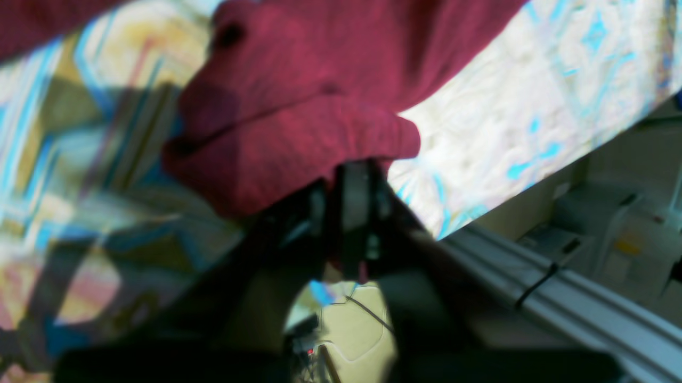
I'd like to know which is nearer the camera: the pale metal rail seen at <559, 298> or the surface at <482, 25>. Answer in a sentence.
Between the pale metal rail seen at <559, 298> and the surface at <482, 25>, the one that comes first in depth is the surface at <482, 25>.

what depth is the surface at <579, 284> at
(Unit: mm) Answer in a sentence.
From the lens, the surface at <579, 284> is about 225 millimetres away.

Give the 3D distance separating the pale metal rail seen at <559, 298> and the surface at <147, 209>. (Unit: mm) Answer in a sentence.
A straight line from the pale metal rail seen at <559, 298> to the surface at <147, 209> would be 268 millimetres long.

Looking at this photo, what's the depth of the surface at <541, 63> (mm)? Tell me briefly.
The surface at <541, 63> is at a depth of 154 millimetres.

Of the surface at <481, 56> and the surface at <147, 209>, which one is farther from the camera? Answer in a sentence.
Ranking the surface at <147, 209> and the surface at <481, 56> by depth, the farther comes out as the surface at <481, 56>.

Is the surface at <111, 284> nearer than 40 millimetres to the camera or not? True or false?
false

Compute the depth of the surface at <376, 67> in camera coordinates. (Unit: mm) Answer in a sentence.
Seen from the camera, the surface at <376, 67> lies at a depth of 105 millimetres.

